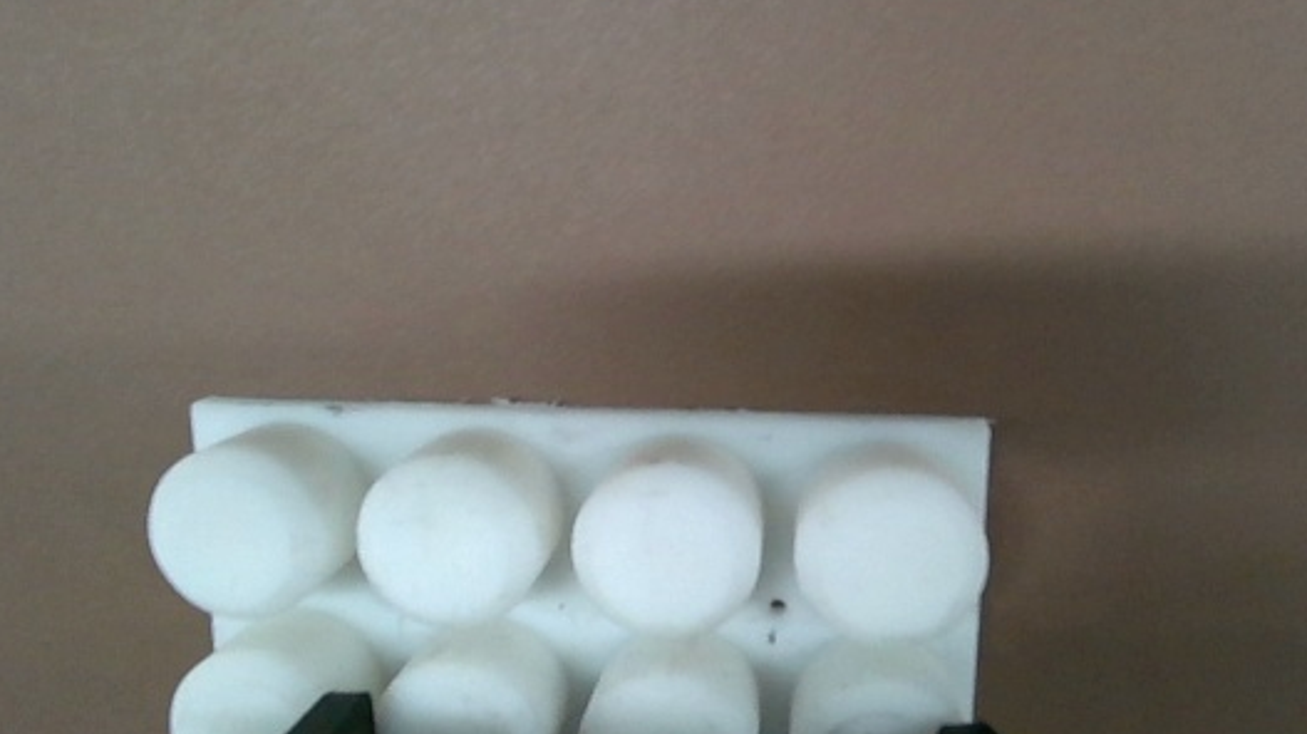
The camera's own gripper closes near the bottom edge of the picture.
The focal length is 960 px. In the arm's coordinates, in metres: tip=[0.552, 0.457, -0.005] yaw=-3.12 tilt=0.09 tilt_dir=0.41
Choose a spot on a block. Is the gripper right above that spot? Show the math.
Block: pixel (660, 648)
Where the gripper would land: (672, 717)
Offset right in the image ~ 0.003 m
Offset up in the image ~ 0.024 m
Image right, in the arm's axes = (cos(yaw), sin(yaw)) = (cos(-3.12), sin(-3.12)) = (-1.000, -0.022)
Image up, in the arm's axes = (-sin(yaw), cos(yaw)) = (0.022, -1.000)
Move = offset right * image right + offset up * image up = 0.003 * (-1.000, -0.022) + 0.024 * (0.022, -1.000) = (-0.002, -0.024) m
Goal = tip + move = (0.552, 0.457) + (-0.002, -0.024) = (0.550, 0.433) m
Distance to move = sqrt((-0.002)**2 + (-0.024)**2) = 0.024 m
Lined up (within 0.02 m)? 0.024 >= 0.02, so no
